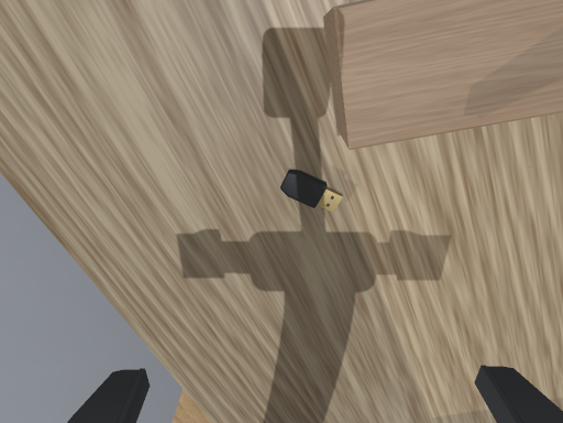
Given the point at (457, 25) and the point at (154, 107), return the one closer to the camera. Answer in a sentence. The point at (457, 25) is closer.
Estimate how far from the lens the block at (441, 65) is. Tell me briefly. Estimated at 5.1 in.
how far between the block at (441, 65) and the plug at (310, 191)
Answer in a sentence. I'd say 3.6 in.
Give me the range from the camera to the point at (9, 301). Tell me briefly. About 16.8 in from the camera.
